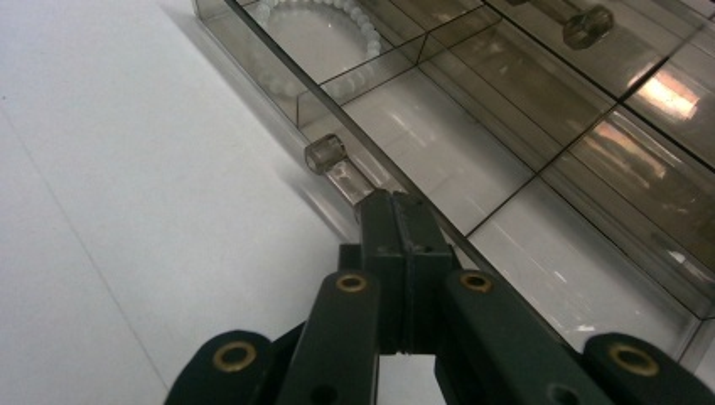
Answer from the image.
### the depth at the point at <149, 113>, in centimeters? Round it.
The depth is 14 centimeters.

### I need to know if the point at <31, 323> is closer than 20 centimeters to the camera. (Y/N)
Y

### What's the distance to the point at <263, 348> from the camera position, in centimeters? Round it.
It's about 5 centimeters away.

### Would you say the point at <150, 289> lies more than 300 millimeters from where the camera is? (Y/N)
N

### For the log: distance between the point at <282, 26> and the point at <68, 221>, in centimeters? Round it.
Just about 12 centimeters.

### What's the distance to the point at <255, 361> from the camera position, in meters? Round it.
I'd say 0.05 meters.

